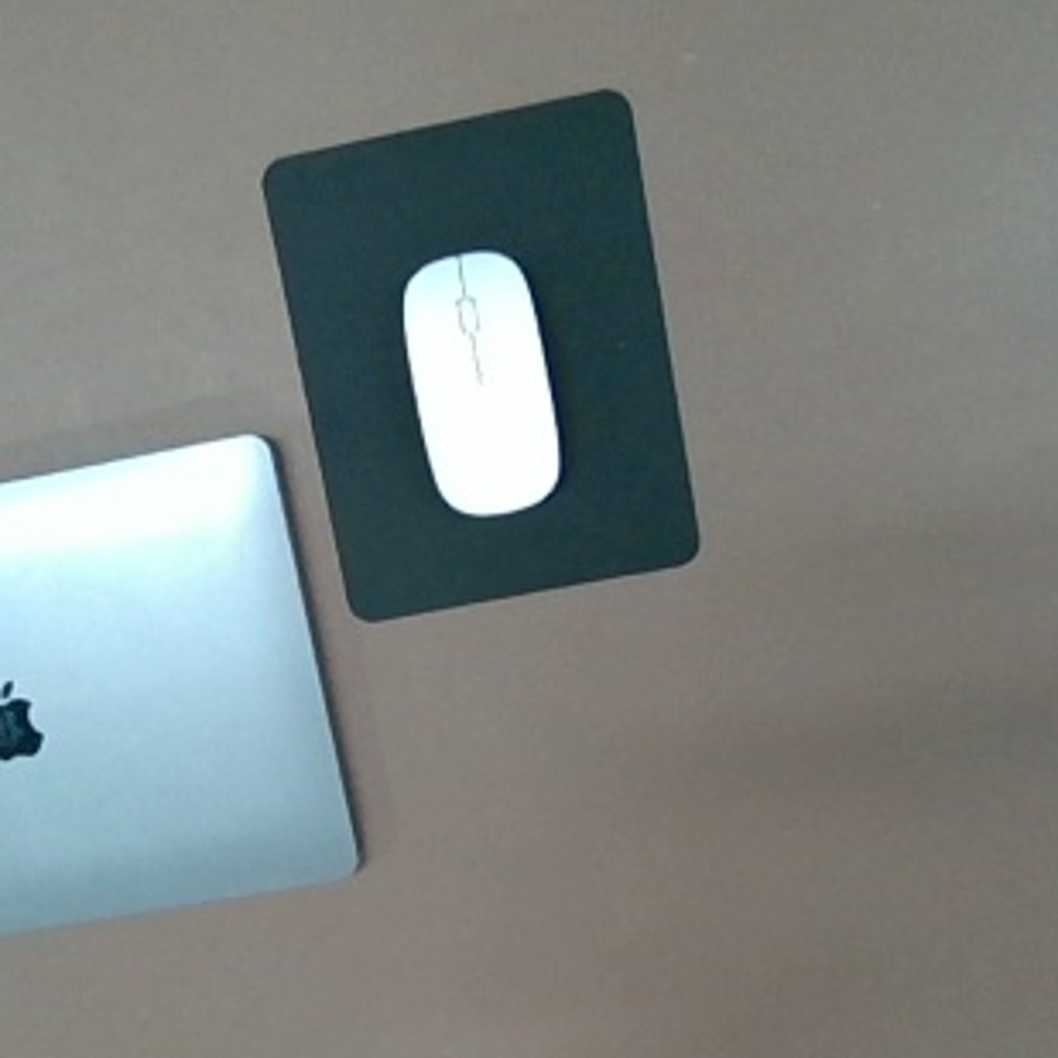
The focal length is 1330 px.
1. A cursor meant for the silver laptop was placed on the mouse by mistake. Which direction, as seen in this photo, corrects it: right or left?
Left
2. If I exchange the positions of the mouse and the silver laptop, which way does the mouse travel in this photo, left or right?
Left
